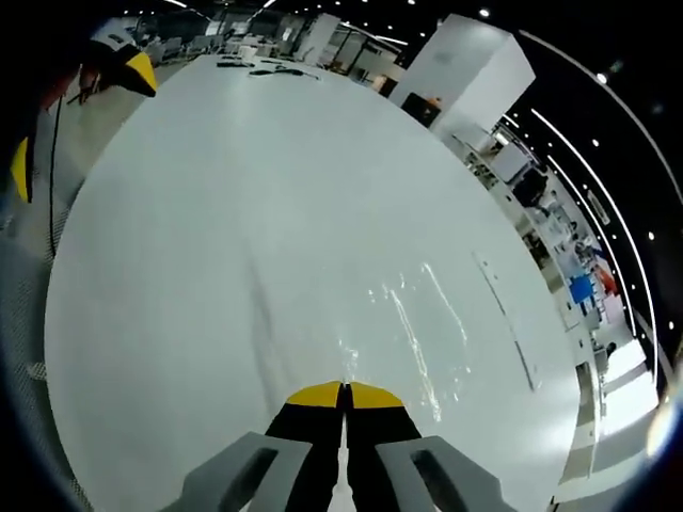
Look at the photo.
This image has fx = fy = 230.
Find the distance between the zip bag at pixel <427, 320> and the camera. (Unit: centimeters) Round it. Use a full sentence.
The zip bag at pixel <427, 320> sits 23 centimeters from the camera.
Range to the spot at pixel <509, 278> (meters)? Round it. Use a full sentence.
The camera sees the spot at pixel <509, 278> at a depth of 0.42 meters.
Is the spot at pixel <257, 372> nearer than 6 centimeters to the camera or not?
nope
